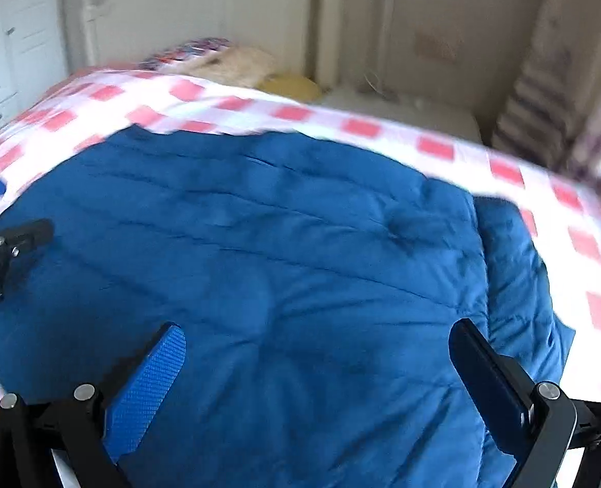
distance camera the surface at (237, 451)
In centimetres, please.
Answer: approx. 11.3cm
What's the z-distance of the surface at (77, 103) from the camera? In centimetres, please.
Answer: approx. 42.6cm
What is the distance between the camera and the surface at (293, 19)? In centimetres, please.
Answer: approx. 94.8cm
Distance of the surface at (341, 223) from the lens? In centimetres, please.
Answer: approx. 20.0cm
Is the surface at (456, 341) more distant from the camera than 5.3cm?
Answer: yep
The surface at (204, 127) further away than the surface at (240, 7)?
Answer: nope
